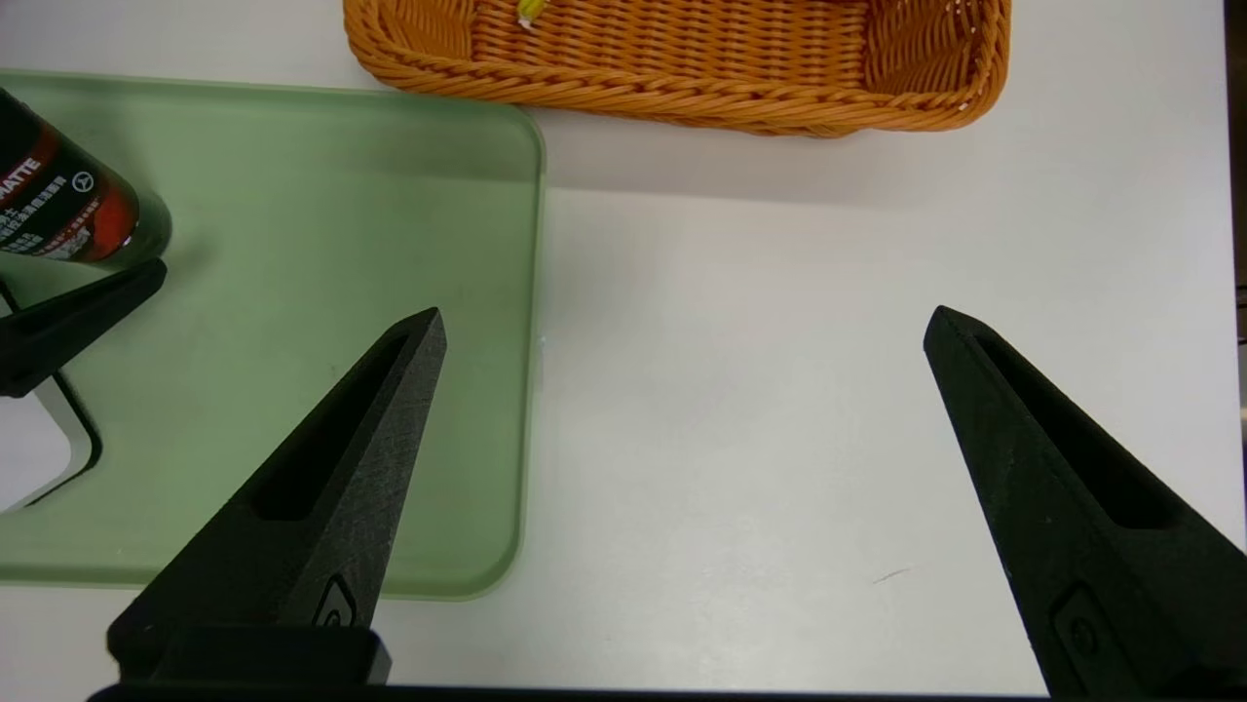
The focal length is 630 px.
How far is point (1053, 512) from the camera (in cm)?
7.9
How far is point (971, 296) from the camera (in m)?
0.363
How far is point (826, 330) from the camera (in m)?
0.357
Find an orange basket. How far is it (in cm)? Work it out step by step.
Position in the image: (681, 94)
Opposite edges: (364, 69), (1008, 69)
Size in the image = 1008 − 364 = 644 px
Real size ≈ 29.1 cm
Distance = focal length × real size / size in the image = 630 × 29.1 / 644 = 28.5 cm
